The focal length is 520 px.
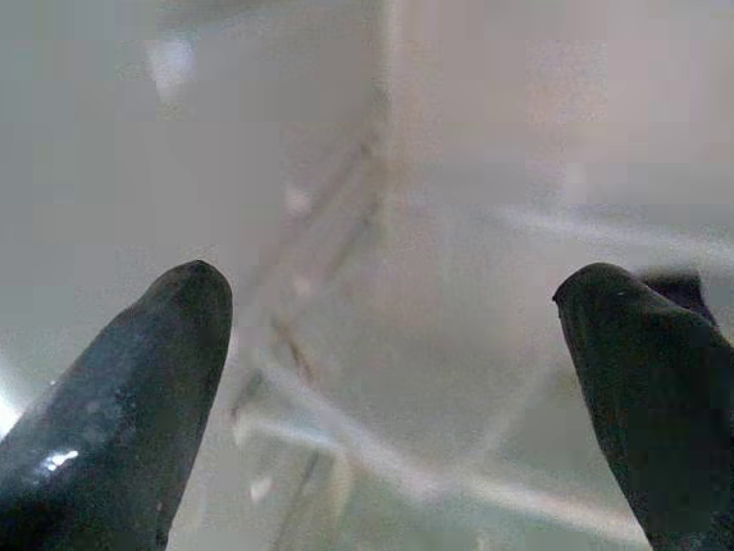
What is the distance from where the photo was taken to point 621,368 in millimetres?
80

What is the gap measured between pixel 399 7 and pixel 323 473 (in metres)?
0.352

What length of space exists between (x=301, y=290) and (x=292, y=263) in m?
0.023

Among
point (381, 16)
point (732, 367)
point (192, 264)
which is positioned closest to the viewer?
point (732, 367)

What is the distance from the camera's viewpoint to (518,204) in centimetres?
39.1

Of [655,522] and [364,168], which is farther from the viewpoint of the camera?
[364,168]

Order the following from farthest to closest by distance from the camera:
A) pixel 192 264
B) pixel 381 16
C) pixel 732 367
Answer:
1. pixel 381 16
2. pixel 192 264
3. pixel 732 367

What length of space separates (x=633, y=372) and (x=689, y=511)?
0.061 feet

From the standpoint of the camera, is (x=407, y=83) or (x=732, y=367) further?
(x=407, y=83)

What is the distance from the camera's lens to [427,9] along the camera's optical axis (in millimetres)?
331

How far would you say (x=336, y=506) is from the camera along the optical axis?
421 millimetres

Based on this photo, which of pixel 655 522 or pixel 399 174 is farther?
pixel 399 174

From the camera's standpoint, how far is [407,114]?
382mm

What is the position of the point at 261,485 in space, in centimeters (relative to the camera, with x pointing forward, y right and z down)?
(33.3, -6.7, 13.3)

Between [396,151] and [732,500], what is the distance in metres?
0.361

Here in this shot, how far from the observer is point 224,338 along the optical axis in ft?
0.309

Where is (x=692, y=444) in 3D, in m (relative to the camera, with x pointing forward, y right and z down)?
(0.066, 0.041, 0.021)

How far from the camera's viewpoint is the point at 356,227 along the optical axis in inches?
15.09

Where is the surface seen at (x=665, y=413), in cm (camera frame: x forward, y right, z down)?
(7.1, 4.0, 1.9)

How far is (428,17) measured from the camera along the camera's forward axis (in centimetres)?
33.4

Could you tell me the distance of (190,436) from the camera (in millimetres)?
80

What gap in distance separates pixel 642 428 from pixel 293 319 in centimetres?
26.1
